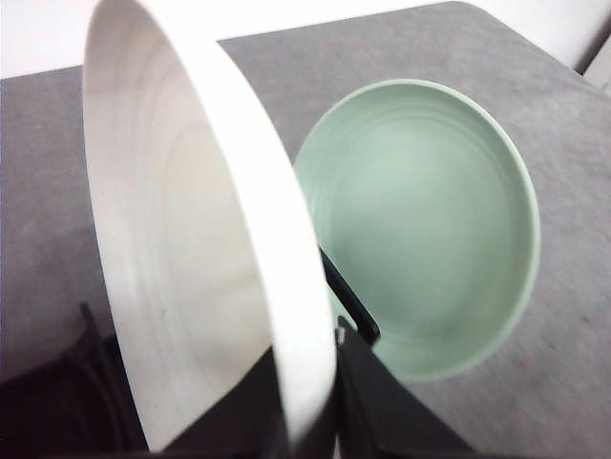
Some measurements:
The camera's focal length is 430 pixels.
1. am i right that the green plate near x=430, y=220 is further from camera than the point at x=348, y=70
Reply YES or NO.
NO
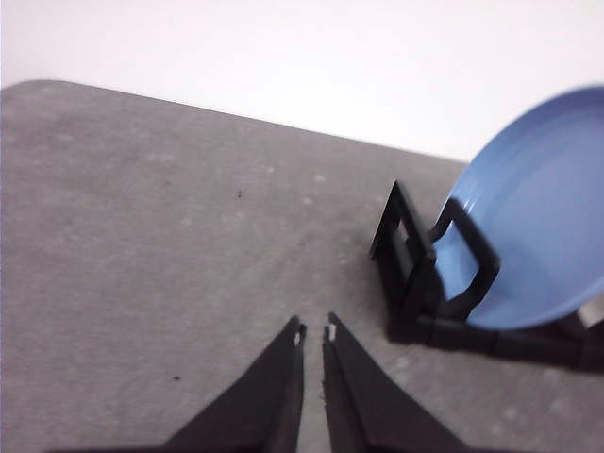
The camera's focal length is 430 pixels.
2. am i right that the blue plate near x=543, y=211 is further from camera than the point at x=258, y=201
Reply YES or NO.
NO
